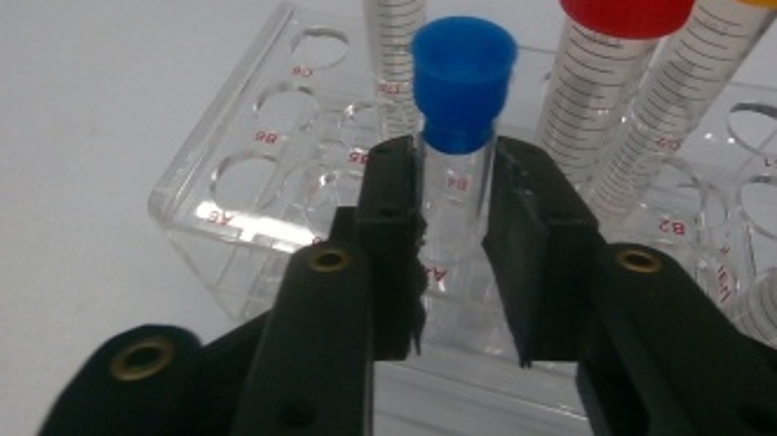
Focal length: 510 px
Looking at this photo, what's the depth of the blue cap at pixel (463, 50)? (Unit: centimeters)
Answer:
6.6 cm.
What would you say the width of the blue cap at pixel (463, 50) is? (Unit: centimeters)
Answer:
1.2 cm.
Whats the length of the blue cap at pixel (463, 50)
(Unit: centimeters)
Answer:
1.9 cm.
